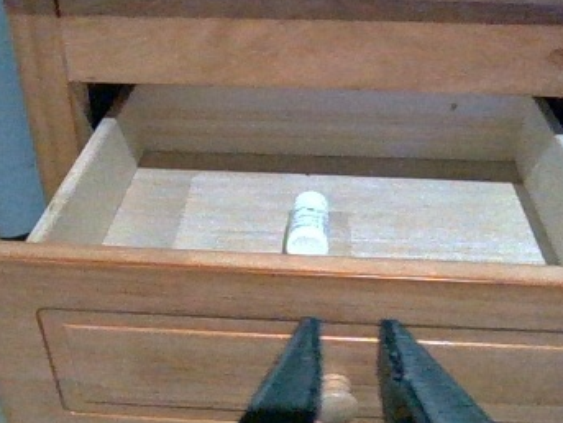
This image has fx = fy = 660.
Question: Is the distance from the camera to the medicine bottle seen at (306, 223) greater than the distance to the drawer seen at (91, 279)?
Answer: Yes.

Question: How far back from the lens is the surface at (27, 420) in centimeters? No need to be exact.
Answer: ~35 cm.

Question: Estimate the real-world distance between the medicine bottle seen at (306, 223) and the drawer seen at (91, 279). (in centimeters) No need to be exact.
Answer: ~17 cm.

